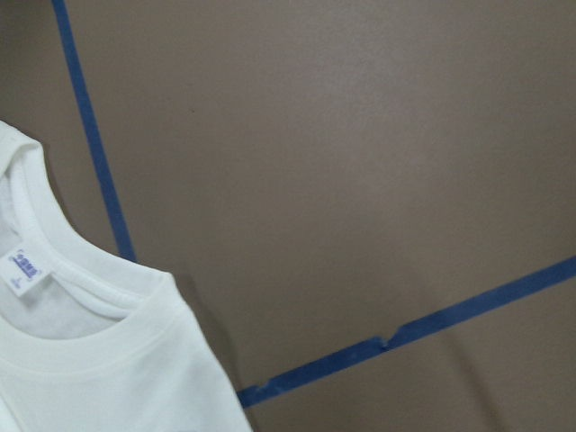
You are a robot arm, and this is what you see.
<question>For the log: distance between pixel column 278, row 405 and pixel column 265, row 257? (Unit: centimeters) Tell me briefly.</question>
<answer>Best guess: 8.4 cm.</answer>
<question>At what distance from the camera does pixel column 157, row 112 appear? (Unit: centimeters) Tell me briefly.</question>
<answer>29.5 cm, roughly.</answer>
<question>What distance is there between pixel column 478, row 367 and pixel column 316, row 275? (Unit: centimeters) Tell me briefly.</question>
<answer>That's roughly 10.0 cm.</answer>
